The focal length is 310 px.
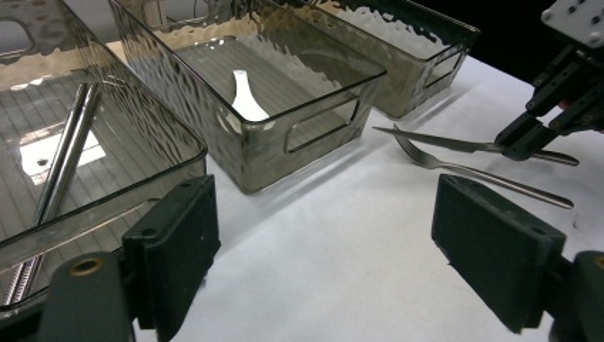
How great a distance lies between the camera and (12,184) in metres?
0.23

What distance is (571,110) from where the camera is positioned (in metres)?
0.26

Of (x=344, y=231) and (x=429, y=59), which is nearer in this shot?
(x=344, y=231)

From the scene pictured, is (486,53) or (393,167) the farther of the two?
(486,53)

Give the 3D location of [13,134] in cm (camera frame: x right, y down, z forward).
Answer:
(-24.7, -3.1, 26.3)

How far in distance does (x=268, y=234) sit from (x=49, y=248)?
13.1 cm

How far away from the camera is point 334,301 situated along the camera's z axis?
0.21 meters

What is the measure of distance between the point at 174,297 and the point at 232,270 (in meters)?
0.15

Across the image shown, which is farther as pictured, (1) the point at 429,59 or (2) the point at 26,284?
(1) the point at 429,59

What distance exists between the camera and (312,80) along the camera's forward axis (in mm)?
359

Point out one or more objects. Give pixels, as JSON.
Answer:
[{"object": "fork", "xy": [456, 170]}]

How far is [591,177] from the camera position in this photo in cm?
34.0

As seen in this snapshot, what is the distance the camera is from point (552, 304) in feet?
0.21

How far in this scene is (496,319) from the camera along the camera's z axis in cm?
21.3

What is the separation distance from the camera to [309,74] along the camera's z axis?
357mm

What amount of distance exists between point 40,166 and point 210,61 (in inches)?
8.64

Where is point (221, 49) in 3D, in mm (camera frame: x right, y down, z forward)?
(-109, -165, 417)

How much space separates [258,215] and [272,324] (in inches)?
3.22
